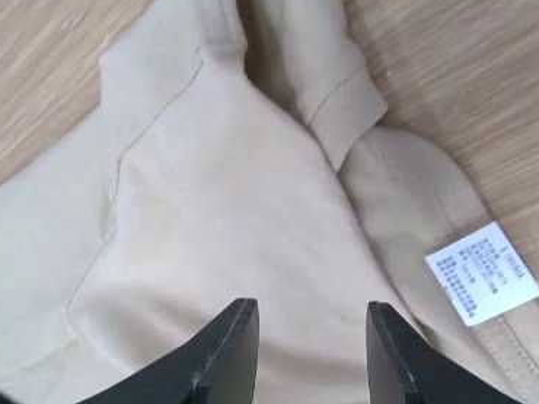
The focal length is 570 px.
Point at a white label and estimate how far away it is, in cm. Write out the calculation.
Location: (484, 277)
Edges: (462, 240), (505, 311)
Size in the image = √((505 − 462)² + (311 − 240)²) = 83 px
Real size ≈ 3.0 cm
Distance = focal length × real size ÷ size in the image = 570 × 3.0 ÷ 83 = 20.6 cm
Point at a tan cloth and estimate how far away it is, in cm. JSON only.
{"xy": [190, 197], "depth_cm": 23.3}
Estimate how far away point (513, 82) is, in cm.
18.2
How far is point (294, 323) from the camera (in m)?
0.24
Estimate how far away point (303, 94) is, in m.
0.20
